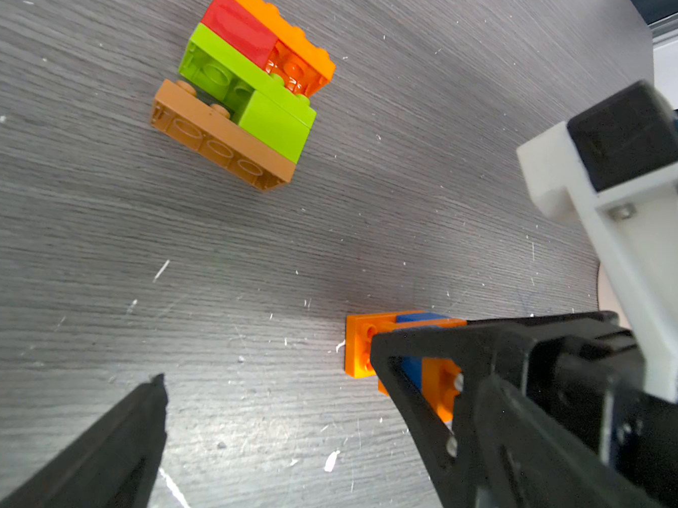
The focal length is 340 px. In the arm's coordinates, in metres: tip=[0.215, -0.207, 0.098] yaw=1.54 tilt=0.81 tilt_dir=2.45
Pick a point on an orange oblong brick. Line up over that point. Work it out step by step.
Orange oblong brick: pixel (198, 124)
Where the gripper would land: (220, 345)
Gap right in the image ≈ -0.023 m
Gap up in the image ≈ 0.089 m
Image right, in the arm's axes = (cos(yaw), sin(yaw)) = (cos(1.54), sin(1.54)) = (0.031, 1.000)
Image up, in the arm's axes = (-sin(yaw), cos(yaw)) = (-1.000, 0.031)
Move = gap right × image right + gap up × image up = -0.023 × (0.031, 1.000) + 0.089 × (-1.000, 0.031) = (-0.090, -0.020) m
Goal = tip + move = (0.215, -0.207) + (-0.090, -0.020) = (0.125, -0.227) m
Distance to move = √((-0.090)² + (-0.020)²) = 0.092 m
Lined up before moving (within 0.02 m)? 0.092 ≥ 0.02, so no
